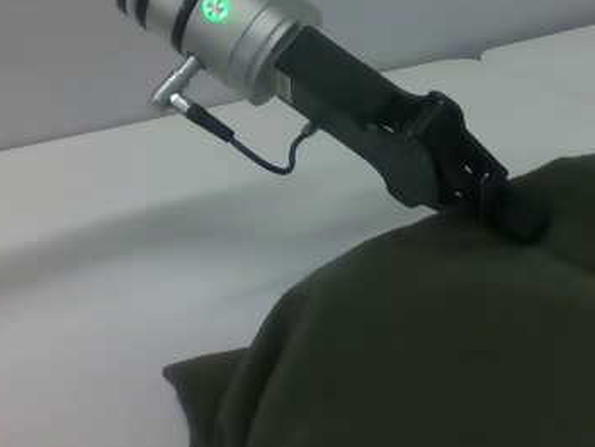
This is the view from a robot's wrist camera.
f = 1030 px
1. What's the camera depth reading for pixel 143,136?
87.5 centimetres
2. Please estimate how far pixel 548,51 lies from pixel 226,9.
55.1 centimetres
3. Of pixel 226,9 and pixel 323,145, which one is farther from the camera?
pixel 323,145
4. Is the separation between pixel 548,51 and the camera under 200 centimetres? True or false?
true
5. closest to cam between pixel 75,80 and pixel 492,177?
pixel 492,177
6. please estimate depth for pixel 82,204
74.1 centimetres
